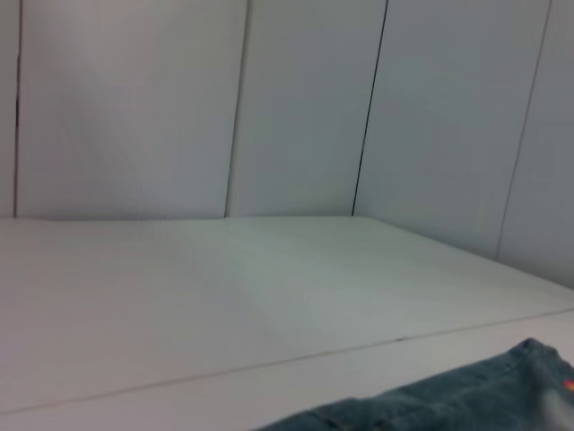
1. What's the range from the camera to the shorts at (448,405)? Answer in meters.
0.480 meters
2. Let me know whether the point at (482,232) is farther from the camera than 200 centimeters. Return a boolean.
False
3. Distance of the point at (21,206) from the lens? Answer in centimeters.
92.4 centimeters
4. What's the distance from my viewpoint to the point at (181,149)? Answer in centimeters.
105.8 centimeters
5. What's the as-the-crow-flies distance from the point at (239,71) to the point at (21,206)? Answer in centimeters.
47.3 centimeters
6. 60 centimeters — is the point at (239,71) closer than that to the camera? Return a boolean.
False
